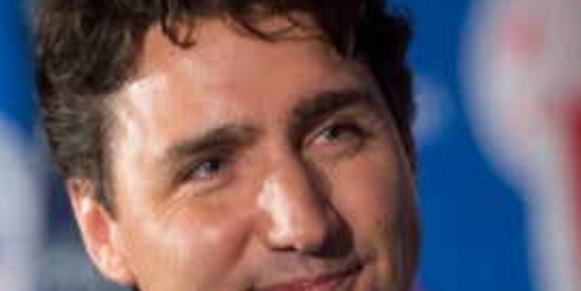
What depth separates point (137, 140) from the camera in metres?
4.50

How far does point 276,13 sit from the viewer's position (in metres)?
4.39

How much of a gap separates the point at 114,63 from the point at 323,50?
31 cm

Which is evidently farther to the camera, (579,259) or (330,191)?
(579,259)

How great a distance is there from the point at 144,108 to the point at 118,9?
134mm

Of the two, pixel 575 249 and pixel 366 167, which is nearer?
pixel 366 167

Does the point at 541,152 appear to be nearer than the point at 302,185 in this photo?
No

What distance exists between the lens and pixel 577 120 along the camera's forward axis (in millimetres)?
6887

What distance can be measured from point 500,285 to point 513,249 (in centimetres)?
8

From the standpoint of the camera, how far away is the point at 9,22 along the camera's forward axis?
804 centimetres

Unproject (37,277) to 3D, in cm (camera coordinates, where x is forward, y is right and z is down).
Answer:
(769, -54, 28)

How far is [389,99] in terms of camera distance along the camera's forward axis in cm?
463

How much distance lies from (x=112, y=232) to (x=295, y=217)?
0.73m

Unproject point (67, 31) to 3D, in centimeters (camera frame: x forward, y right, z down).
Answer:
(466, -29, -15)

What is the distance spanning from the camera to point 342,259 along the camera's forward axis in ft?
13.8

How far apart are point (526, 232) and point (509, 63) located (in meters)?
0.33

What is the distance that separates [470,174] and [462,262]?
18cm

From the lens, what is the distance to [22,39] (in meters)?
7.99

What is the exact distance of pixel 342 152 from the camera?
14.1 feet

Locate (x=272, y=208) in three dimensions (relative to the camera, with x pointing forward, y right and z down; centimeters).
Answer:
(421, -2, 7)

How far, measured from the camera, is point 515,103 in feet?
22.8
